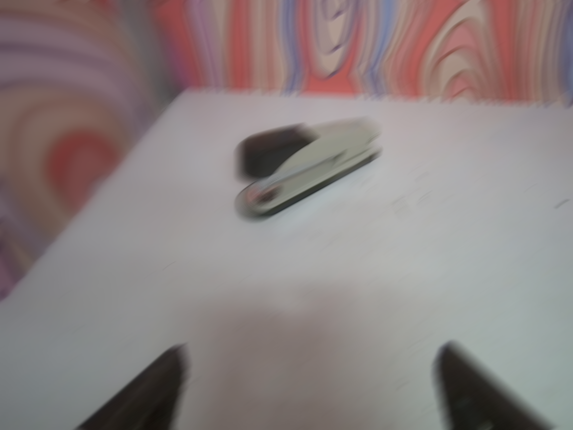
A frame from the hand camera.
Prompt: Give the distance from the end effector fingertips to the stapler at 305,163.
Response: 16.4 cm

